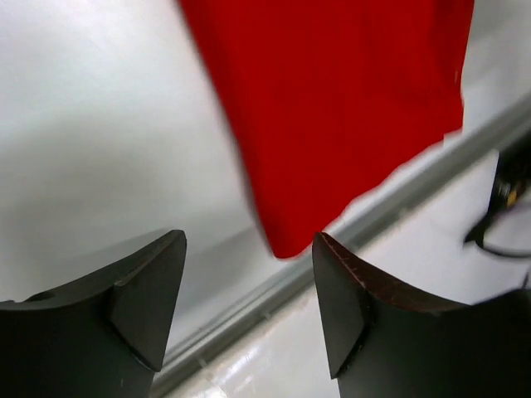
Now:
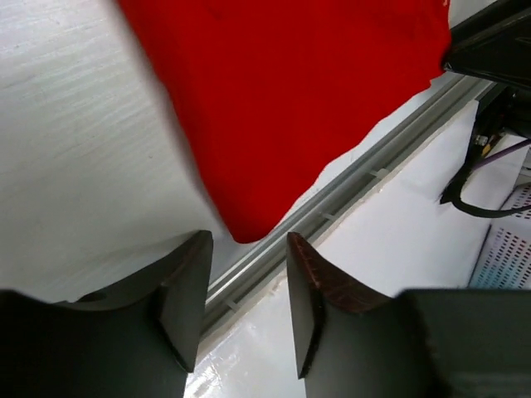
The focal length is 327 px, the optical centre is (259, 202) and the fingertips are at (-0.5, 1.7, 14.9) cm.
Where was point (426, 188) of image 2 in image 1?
[449, 229]
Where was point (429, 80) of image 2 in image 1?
[442, 135]
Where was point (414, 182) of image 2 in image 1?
[437, 222]
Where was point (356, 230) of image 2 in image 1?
[379, 263]
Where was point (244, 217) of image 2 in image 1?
[284, 233]
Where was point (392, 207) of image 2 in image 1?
[415, 244]
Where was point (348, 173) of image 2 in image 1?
[371, 210]
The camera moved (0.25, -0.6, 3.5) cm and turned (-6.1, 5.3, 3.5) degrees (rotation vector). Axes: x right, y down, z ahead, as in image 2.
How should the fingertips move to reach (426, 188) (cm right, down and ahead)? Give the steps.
Match in image 1: (449, 229)
Lens distortion: small, but the point shifts too little to triangulate reliably
Depth by eye ≈ 31.2 cm
Right of the camera ≈ 16.1 cm
Down from the camera ≈ -1.3 cm
From the fingertips = (right, down, depth) - fingertips = (16.1, -1.3, 31.2) - (-0.5, 1.7, 14.9) = (16.6, -3.0, 16.3) cm
Would closing now pinch that exact spot? no
